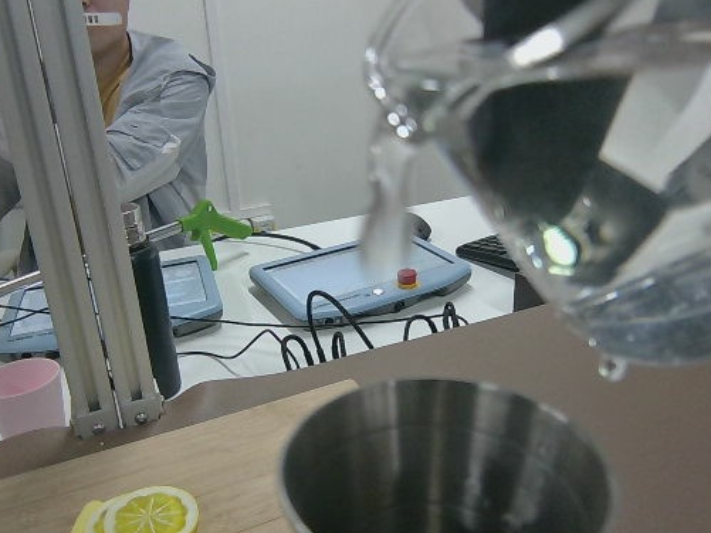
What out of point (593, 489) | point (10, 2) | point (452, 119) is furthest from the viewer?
point (10, 2)

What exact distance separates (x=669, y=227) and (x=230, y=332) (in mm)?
827

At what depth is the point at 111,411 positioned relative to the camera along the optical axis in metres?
0.524

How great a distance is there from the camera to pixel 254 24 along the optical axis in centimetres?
240.9

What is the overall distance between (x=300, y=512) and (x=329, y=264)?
88.2 centimetres

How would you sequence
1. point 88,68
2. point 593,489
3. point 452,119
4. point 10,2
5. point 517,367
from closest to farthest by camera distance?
point 452,119
point 593,489
point 10,2
point 88,68
point 517,367

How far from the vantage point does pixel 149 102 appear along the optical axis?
4.070ft

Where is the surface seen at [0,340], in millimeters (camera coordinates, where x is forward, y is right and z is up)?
(874, -468, -98)

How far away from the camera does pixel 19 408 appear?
646mm

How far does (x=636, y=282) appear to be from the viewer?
131 millimetres

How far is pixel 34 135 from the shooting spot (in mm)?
444

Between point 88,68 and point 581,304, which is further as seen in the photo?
point 88,68

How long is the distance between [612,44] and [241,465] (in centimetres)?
42.0

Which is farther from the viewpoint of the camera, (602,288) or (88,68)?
(88,68)

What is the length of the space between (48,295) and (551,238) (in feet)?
1.437

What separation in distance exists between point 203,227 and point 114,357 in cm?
60.6

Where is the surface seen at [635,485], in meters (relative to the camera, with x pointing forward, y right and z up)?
(0.452, 0.195, -0.153)

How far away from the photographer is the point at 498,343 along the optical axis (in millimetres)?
643

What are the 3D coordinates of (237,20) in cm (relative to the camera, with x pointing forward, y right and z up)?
(237.8, -41.8, 87.5)

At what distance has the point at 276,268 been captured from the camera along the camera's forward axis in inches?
41.65

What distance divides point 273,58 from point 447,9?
249.0 cm

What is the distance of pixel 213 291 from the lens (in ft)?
3.178

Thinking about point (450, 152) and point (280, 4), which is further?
point (280, 4)
